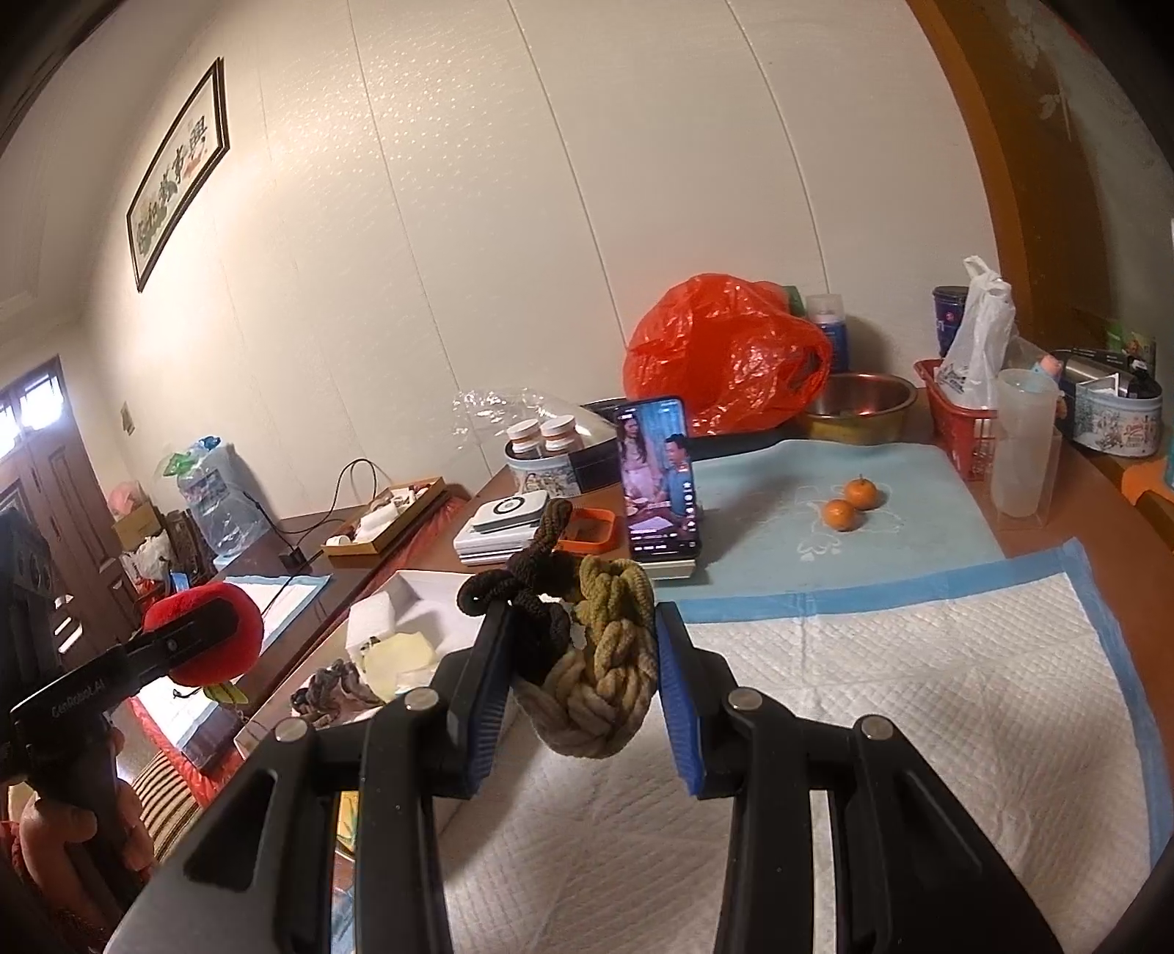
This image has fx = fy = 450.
Image-space vertical direction needed to move the red basket seen at column 961, row 433 onto the apple: up or down? -> Down
Is the 3.4 cm finger gap wide enough to fit the propped phone? -> Nope
Which way, left or right, should the red basket seen at column 961, row 433 be dragged across the image to reach the orange plastic bag seen at column 726, row 352? -> Left
Regarding the picture, is the apple down or up from the propped phone? -> Down
What displacement of the propped phone seen at column 660, row 477, in camera-frame left/right, up/down and forward/back, would make it coincide with the orange plastic bag seen at column 726, row 352? (Unit: cm) -> Right: 11 cm, up: 17 cm, forward: 11 cm
If the orange plastic bag seen at column 726, row 352 were pushed to the red basket seen at column 961, row 433, would it move closer to the viewer or farther from the viewer? -> Closer
